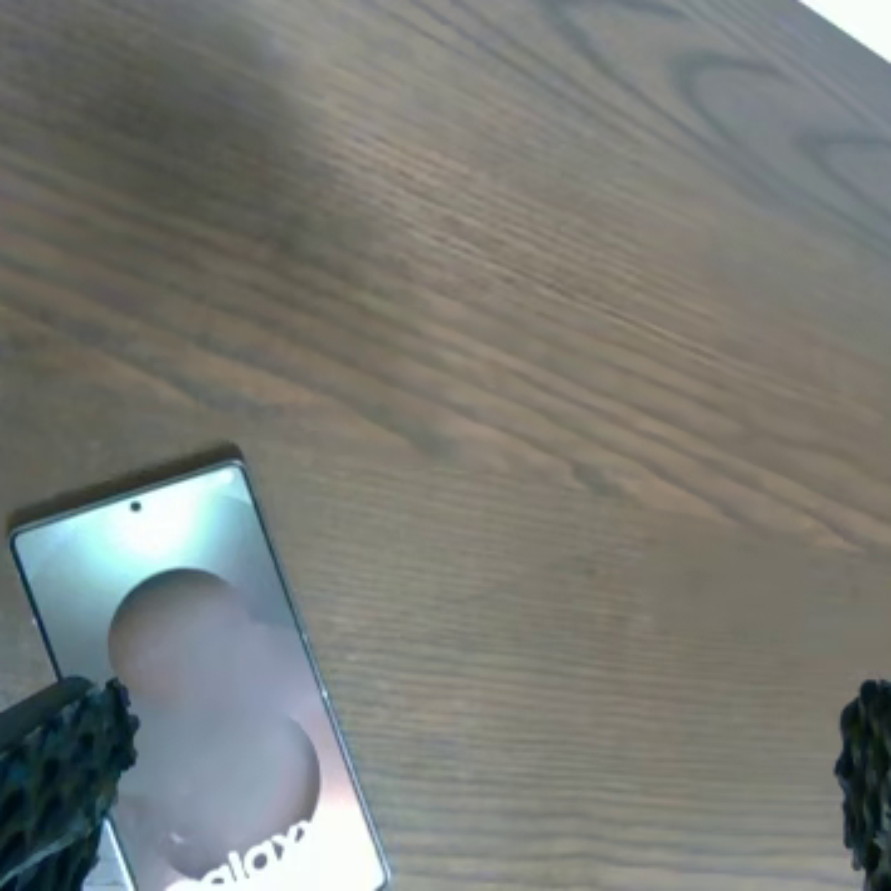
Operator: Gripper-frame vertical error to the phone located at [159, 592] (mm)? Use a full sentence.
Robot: The up/down offset of the phone located at [159, 592] from the tool axis, in the tool frame, is 93mm down.
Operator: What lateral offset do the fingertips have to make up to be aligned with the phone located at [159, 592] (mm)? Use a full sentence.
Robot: The left/right displacement of the phone located at [159, 592] relative to the tool tip is 108mm left.
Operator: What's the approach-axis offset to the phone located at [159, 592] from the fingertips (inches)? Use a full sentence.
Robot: The gripper's remaining advance to be level with the phone located at [159, 592] is 5.9in.
